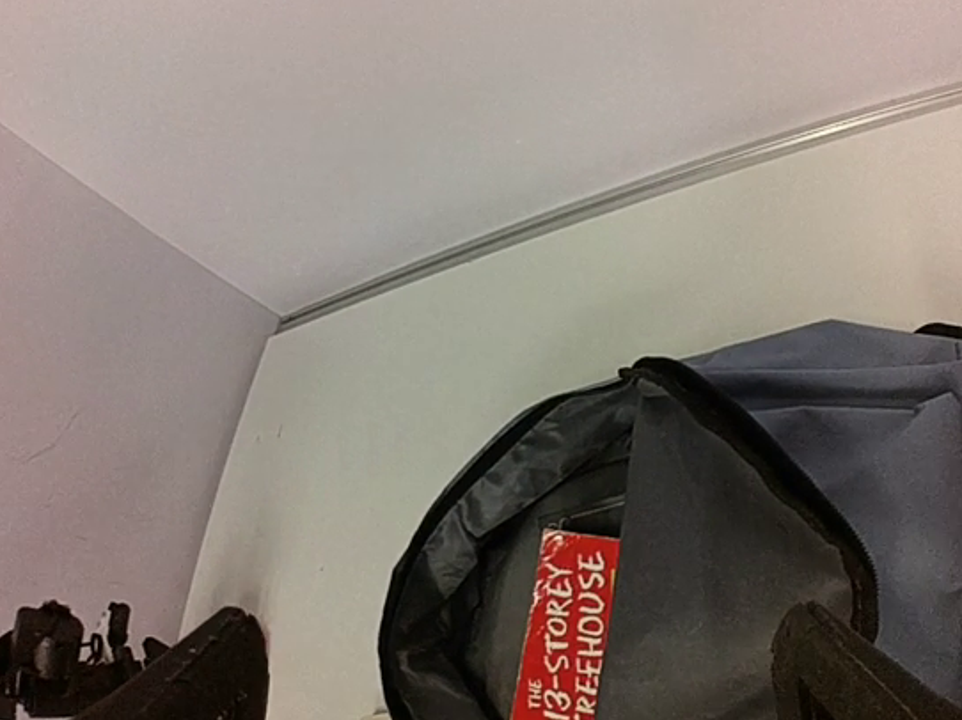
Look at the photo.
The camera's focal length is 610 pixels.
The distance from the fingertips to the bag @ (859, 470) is 0.26 metres.
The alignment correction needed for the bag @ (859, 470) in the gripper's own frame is 0.18 metres right and 0.10 metres down.
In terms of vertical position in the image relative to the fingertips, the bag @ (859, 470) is further up.
